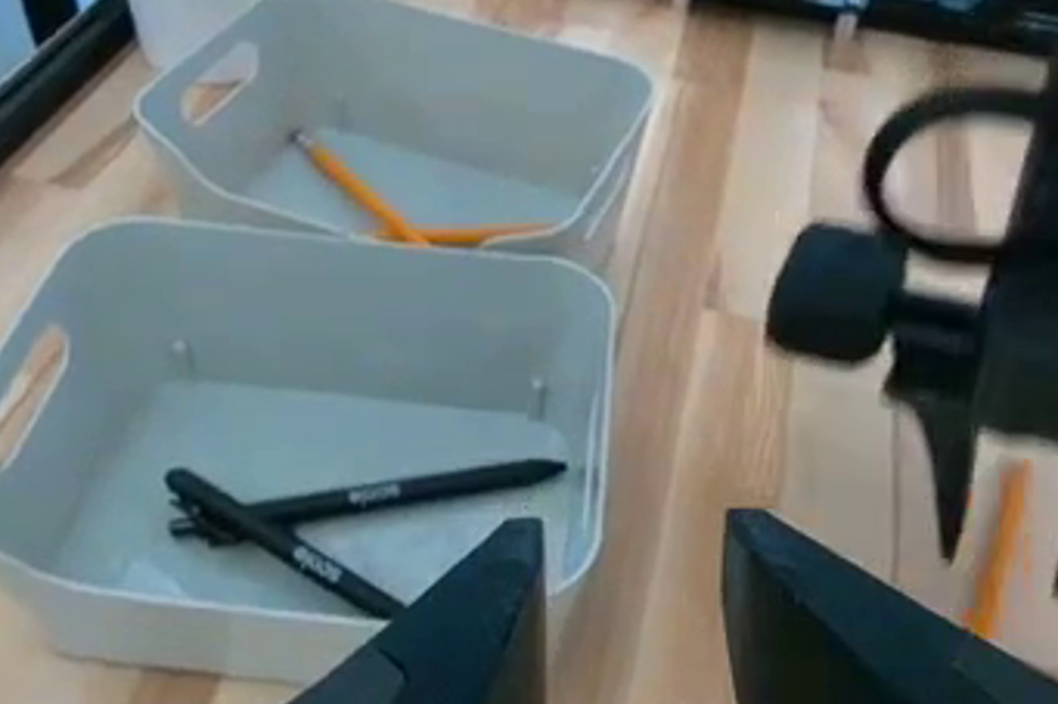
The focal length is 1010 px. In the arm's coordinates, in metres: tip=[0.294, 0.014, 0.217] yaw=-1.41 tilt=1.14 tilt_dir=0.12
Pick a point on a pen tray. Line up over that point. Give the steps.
Pen tray: at (290, 361)
Where the gripper would land: below the image
Offset right in the image ≈ -0.094 m
Offset up in the image ≈ 0.229 m
Image right, in the arm's axes = (cos(yaw), sin(yaw)) = (cos(-1.41), sin(-1.41)) = (0.160, -0.987)
Image up, in the arm's axes = (-sin(yaw), cos(yaw)) = (0.987, 0.160)
Move = offset right × image right + offset up × image up = -0.094 × (0.160, -0.987) + 0.229 × (0.987, 0.160) = (0.211, 0.129) m
Goal = tip + move = (0.294, 0.014) + (0.211, 0.129) = (0.505, 0.143) m
Distance to move = √(0.211² + 0.129²) = 0.247 m
Lined up before moving (within 0.02 m)? 0.247 ≥ 0.02, so no
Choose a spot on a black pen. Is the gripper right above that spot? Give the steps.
Black pen: at (200, 494)
Where the gripper would land: below the image
Offset right in the image ≈ -0.114 m
Offset up in the image ≈ 0.161 m
Image right, in the arm's axes = (cos(yaw), sin(yaw)) = (cos(-1.41), sin(-1.41)) = (0.160, -0.987)
Image up, in the arm's axes = (-sin(yaw), cos(yaw)) = (0.987, 0.160)
Move = offset right × image right + offset up × image up = -0.114 × (0.160, -0.987) + 0.161 × (0.987, 0.160) = (0.141, 0.138) m
Goal = tip + move = (0.294, 0.014) + (0.141, 0.138) = (0.435, 0.152) m
Distance to move = √(0.141² + 0.138²) = 0.197 m
Lined up (within 0.02 m)? 0.197 ≥ 0.02, so no
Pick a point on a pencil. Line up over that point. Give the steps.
Pencil: at (324, 156)
Where the gripper would land: below the image
Offset right in the image ≈ -0.103 m
Offset up in the image ≈ 0.379 m
Image right, in the arm's axes = (cos(yaw), sin(yaw)) = (cos(-1.41), sin(-1.41)) = (0.160, -0.987)
Image up, in the arm's axes = (-sin(yaw), cos(yaw)) = (0.987, 0.160)
Move = offset right × image right + offset up × image up = -0.103 × (0.160, -0.987) + 0.379 × (0.987, 0.160) = (0.358, 0.162) m
Goal = tip + move = (0.294, 0.014) + (0.358, 0.162) = (0.652, 0.176) m
Distance to move = √(0.358² + 0.162²) = 0.393 m
Lined up before moving (within 0.02 m)? 0.393 ≥ 0.02, so no
